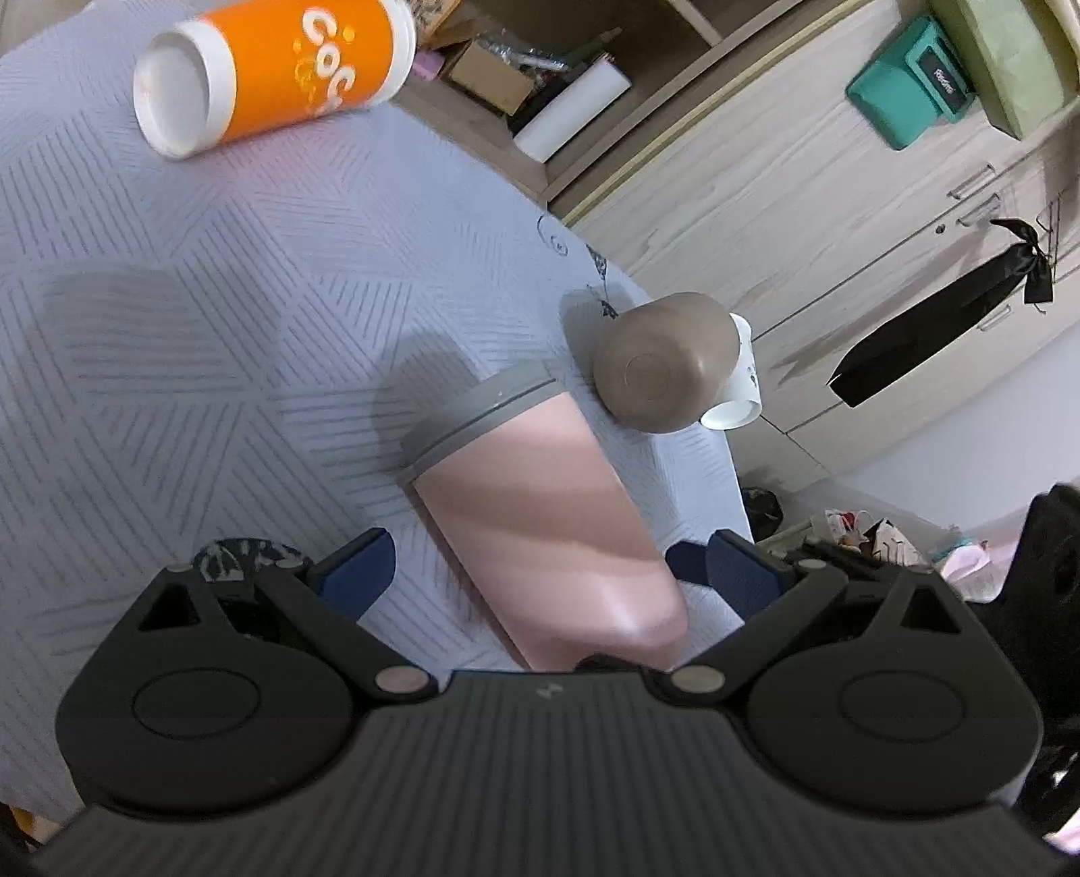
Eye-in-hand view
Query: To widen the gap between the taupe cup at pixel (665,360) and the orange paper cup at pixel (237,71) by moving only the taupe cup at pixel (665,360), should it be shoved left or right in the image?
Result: right
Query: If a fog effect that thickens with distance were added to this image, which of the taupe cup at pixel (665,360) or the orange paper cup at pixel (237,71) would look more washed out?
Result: the taupe cup
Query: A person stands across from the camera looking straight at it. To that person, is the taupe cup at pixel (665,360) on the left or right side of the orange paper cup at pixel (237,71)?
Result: left
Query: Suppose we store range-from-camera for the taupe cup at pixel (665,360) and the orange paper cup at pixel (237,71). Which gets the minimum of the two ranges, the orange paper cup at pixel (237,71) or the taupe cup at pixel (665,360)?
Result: the orange paper cup
